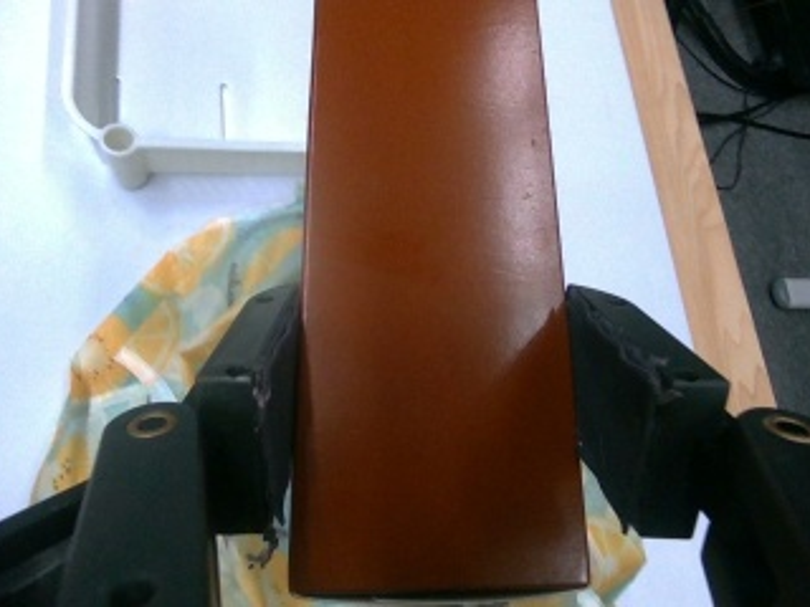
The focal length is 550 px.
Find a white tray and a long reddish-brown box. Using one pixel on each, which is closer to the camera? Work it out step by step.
White tray: at (115, 140), depth ~ 24.9 cm
Long reddish-brown box: at (426, 289), depth ~ 8.6 cm
Depths: 8.6 < 24.9
Answer: long reddish-brown box
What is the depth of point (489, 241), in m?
0.088
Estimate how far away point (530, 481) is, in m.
0.079
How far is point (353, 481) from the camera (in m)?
0.078
